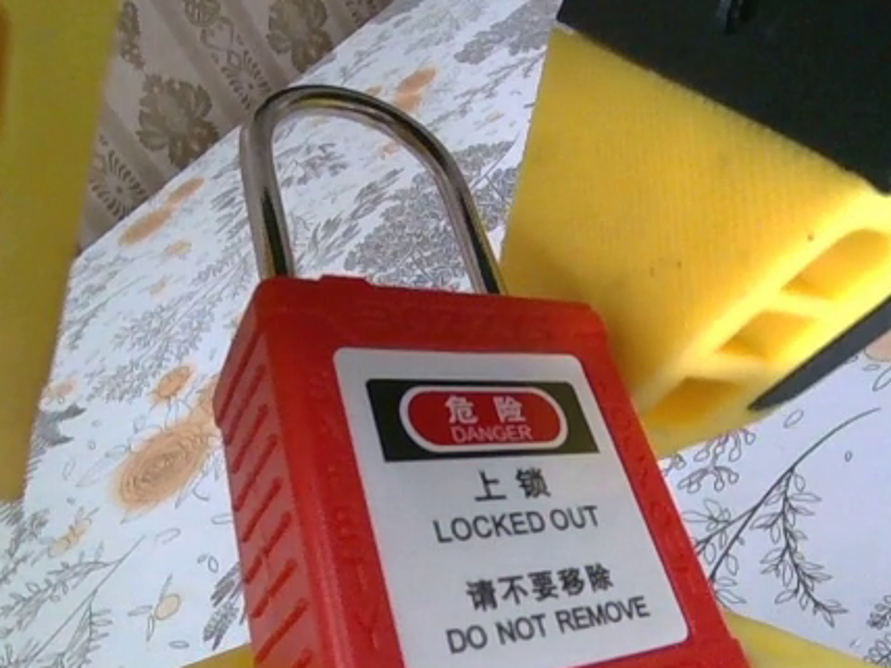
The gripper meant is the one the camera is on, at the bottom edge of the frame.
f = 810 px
<question>What translation of the gripper, in its own frame, lands the fingertips on the padlock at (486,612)? [centimeters] Digits only. Use signs: + is left and down and forward.</question>
<answer>+0.3, -2.5, -1.9</answer>
<question>What vertical jog, in the tool frame, puts the fingertips in line with the white label at (523,569)? [centimeters] Digits only. Positive means down.</question>
<answer>-2.6</answer>
